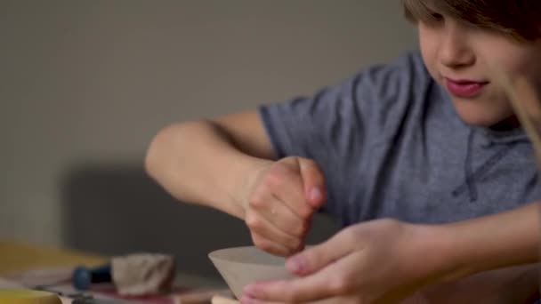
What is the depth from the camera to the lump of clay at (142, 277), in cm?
166.8
